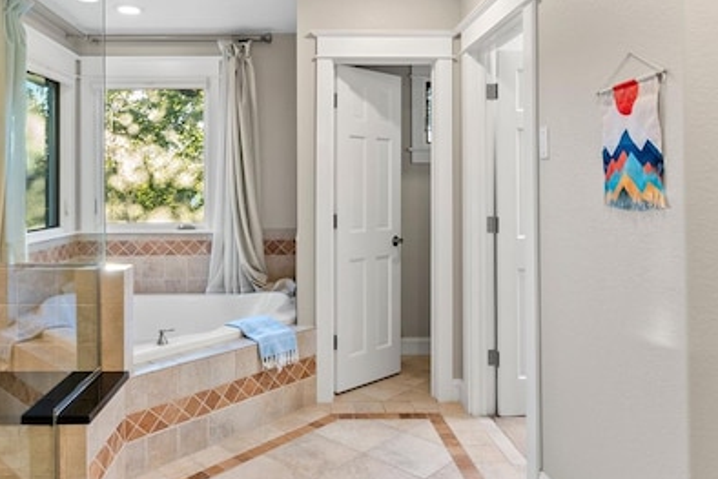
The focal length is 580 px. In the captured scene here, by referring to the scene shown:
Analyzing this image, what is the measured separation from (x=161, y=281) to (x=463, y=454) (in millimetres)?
2405

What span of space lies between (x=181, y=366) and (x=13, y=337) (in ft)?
2.91

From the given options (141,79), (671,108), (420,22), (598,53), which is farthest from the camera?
(141,79)

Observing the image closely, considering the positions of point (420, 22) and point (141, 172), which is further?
point (141, 172)

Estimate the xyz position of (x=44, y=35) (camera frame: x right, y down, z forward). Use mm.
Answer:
(-1291, -837, 2156)

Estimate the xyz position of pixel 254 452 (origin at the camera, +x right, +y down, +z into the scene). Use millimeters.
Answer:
(-500, 980, 2736)

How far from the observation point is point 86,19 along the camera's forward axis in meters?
2.38

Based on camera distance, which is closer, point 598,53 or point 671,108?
point 671,108

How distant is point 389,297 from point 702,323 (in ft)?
7.75

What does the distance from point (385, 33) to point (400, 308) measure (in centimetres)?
179

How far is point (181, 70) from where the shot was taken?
4.03 metres

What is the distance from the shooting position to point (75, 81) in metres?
2.46

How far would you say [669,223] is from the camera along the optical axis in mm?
1608

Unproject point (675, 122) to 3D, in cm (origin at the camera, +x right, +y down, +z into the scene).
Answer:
(79, -30, 156)

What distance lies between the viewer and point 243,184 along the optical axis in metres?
4.02

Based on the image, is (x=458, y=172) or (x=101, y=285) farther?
(x=458, y=172)

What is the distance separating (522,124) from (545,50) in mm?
991

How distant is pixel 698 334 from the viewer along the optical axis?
61.4 inches

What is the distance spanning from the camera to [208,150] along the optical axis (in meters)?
4.18

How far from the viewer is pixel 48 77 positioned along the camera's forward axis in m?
2.22

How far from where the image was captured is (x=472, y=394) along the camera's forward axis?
328 cm

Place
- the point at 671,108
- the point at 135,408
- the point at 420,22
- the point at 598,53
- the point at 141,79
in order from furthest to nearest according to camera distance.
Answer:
the point at 141,79
the point at 420,22
the point at 135,408
the point at 598,53
the point at 671,108

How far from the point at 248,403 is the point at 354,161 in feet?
4.92
